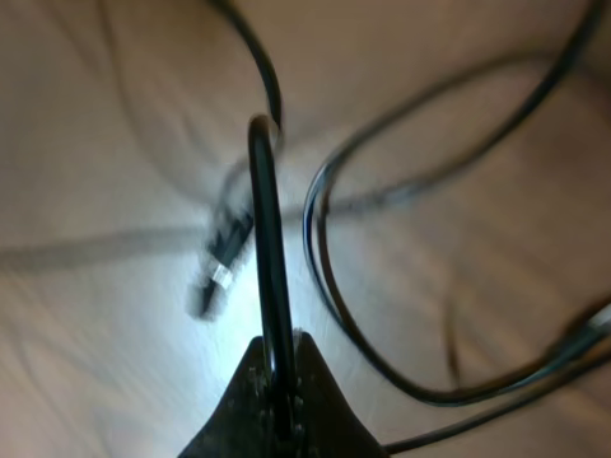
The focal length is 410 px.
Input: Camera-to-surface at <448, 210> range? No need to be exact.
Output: 19 cm
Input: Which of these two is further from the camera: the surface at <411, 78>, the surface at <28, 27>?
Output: The surface at <28, 27>
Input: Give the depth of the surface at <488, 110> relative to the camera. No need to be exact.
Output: 17 cm
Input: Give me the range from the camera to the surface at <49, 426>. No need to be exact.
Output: 32 cm
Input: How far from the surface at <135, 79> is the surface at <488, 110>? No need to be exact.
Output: 17 cm
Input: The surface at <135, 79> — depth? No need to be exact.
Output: 22 cm
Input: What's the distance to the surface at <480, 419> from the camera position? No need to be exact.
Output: 20 cm
